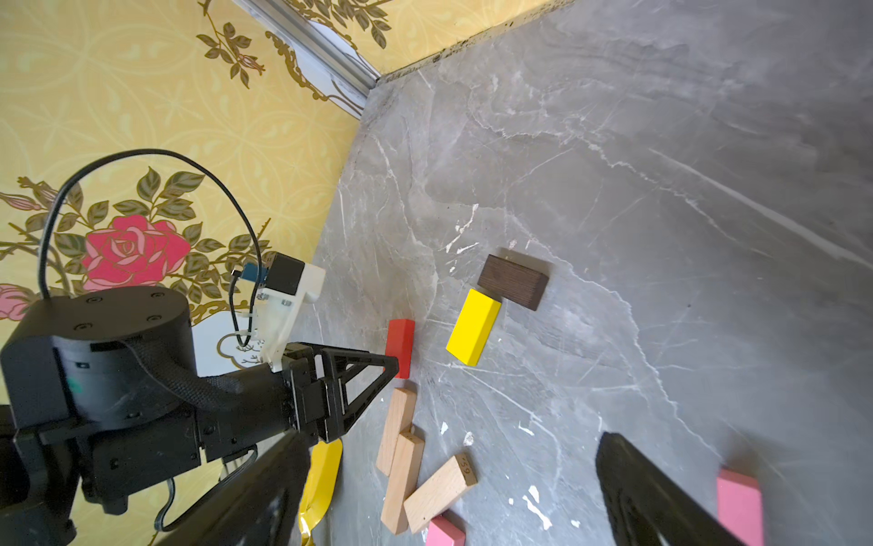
Query: How much should the claw move across and up or down to aim at the pink block at (741, 507) in mm?
Result: right: 134, down: 63
Query: In this wrist-cam shot, is the red block at (401, 328) on the left or the right side of the fingers?
Result: left
